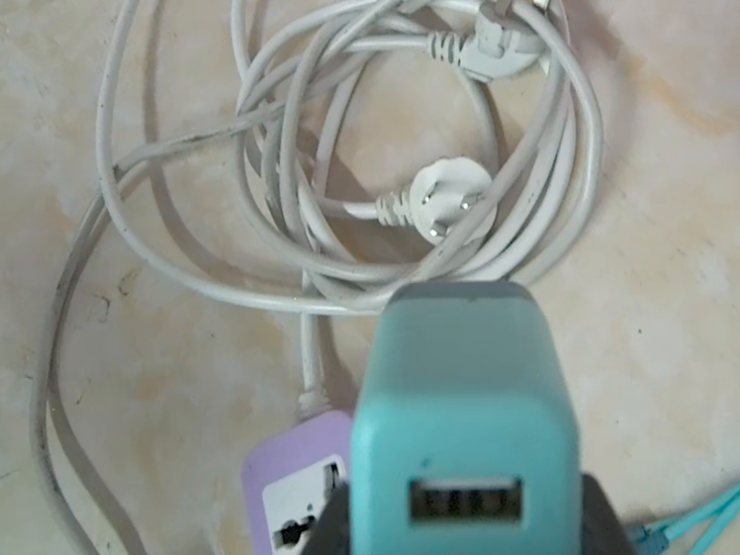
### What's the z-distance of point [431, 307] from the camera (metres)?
roughly 0.101 m

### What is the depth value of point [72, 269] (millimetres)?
roughly 366 mm

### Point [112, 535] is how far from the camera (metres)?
roughly 0.332 m

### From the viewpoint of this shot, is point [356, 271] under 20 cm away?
no

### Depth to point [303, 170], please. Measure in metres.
roughly 0.316 m

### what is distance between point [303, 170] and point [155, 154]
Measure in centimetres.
roughly 7.2 cm

